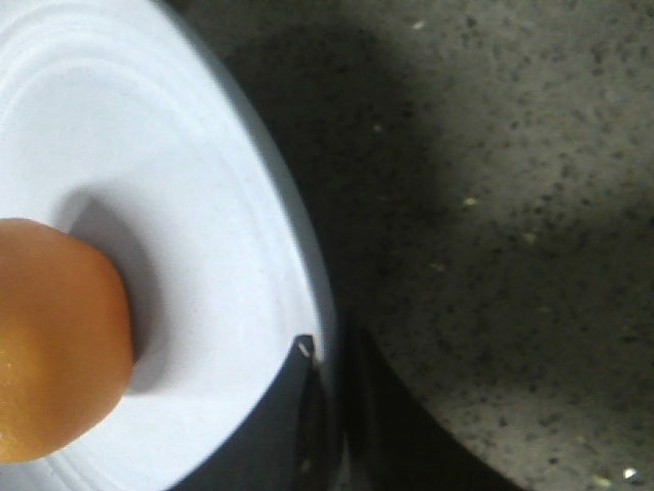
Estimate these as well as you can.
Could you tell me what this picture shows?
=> A close-up view shows a round orange object on a white plate, which rests on a dark speckled surface, with dark gripper tips at the bottom edge.
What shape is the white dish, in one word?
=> Round
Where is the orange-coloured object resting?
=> On the white plate
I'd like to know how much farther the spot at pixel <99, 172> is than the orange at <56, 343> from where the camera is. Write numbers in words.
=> Twenty-four millimetres
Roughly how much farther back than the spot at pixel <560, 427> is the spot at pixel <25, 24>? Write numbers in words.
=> Thirty millimetres
